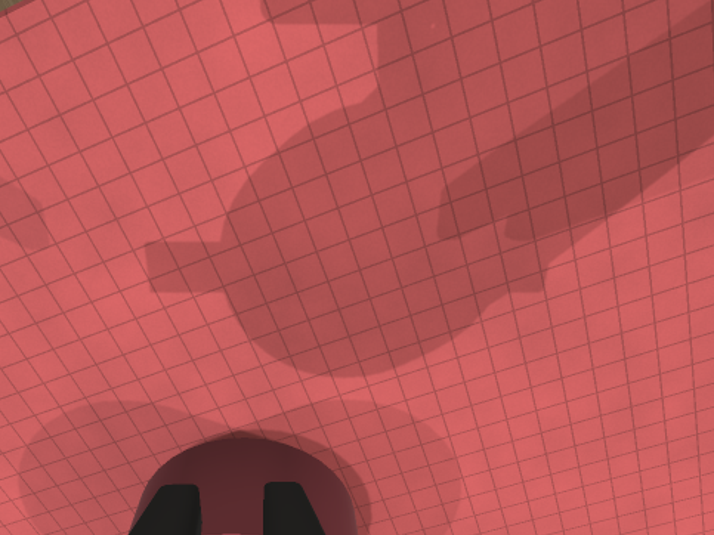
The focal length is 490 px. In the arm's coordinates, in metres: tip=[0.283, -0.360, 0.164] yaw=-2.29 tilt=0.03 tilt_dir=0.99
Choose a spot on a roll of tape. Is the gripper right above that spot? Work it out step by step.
Roll of tape: at (238, 534)
Going straight down, the gripper lands at: (255, 330)
Gap right in the image ≈ -0.004 m
Gap up in the image ≈ -0.050 m
Image right, in the arm's axes = (cos(yaw), sin(yaw)) = (cos(-2.29), sin(-2.29)) = (-0.659, -0.752)
Image up, in the arm's axes = (-sin(yaw), cos(yaw)) = (0.752, -0.659)
Move = gap right · image right + gap up · image up = -0.004 · (-0.659, -0.752) + (-0.050) · (0.752, -0.659) = (-0.035, 0.036) m
Target = tip + move = (0.283, -0.360) + (-0.035, 0.036) = (0.248, -0.324) m
Distance to move = √((-0.035)² + 0.036²) = 0.050 m
Lined up (within 0.02 m)? 0.050 ≥ 0.02, so no
